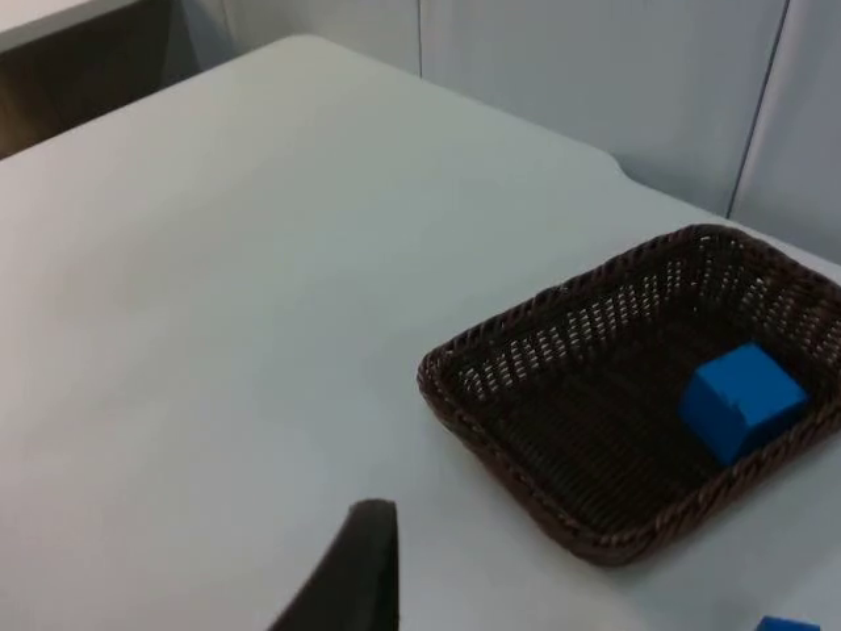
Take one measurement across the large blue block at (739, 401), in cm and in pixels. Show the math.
Physical size ≈ 6.7 cm
Edges: (699, 438), (779, 365)
Apparent size = √((779 − 699)² + (438 − 365)²) = 108 px
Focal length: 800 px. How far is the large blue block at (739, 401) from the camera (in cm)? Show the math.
Distance from the camera = focal length × physical size ÷ apparent size = 800 × 6.7 ÷ 108 = 49.6 cm
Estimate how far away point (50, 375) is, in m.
0.618
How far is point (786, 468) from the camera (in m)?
0.537
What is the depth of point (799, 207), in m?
0.710
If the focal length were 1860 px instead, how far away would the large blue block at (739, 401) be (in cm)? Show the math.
Distance from the camera = focal length × physical size ÷ apparent size = 1860 × 6.7 ÷ 108 = 115.4 cm
